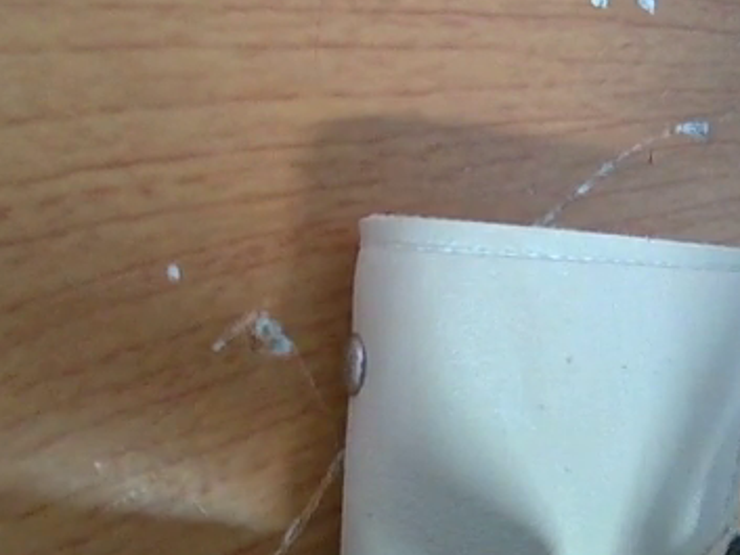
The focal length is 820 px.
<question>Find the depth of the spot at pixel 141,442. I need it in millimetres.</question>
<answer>Around 82 mm.</answer>
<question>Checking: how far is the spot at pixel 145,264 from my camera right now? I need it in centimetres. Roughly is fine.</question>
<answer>That's 8 cm.</answer>
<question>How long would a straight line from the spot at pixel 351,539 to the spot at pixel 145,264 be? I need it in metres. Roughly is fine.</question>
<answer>Approximately 0.04 m.</answer>
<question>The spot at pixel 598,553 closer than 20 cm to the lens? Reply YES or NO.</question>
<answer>YES</answer>
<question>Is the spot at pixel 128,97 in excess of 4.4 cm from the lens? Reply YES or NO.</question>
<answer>YES</answer>
